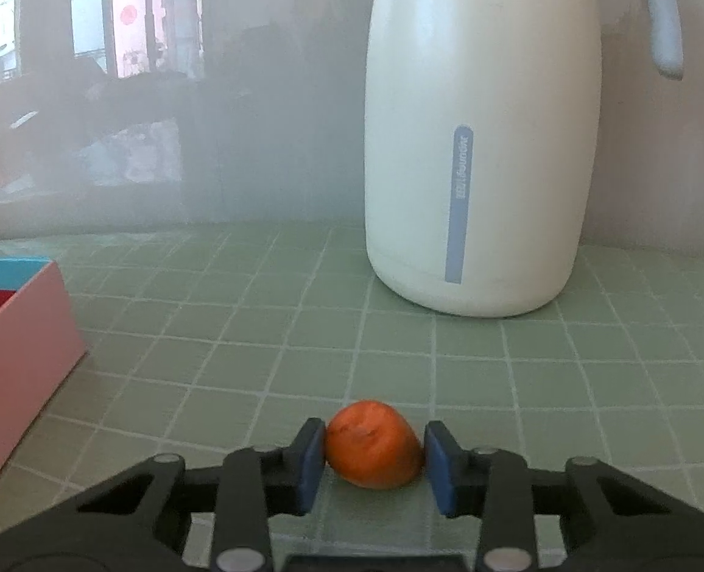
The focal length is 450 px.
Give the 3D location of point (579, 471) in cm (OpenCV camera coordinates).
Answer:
(4.5, 3.6, 7.6)

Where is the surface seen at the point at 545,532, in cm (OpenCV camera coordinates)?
(6.2, 7.9, 12.1)

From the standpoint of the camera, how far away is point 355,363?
21.1 cm

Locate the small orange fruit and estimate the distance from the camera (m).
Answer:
[373, 444], 0.140 m

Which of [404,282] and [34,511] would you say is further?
[404,282]

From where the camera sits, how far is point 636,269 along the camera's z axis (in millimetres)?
278

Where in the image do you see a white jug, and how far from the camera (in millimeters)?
(484,117), 184 millimeters

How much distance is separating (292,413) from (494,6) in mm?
196

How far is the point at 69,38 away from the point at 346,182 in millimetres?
301

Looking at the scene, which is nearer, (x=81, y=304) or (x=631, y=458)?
(x=631, y=458)

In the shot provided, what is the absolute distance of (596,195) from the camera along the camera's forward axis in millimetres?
309

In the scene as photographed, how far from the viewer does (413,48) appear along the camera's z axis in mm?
187

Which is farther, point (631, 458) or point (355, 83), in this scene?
point (355, 83)

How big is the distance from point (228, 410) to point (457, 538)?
10.9 cm

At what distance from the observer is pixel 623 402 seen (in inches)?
6.91

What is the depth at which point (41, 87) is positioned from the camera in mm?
341

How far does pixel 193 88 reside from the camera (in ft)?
1.07

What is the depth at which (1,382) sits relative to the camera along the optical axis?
6.12 inches

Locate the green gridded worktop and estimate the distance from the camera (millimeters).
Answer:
(600,373), 193 millimeters

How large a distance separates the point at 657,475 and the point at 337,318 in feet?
0.57
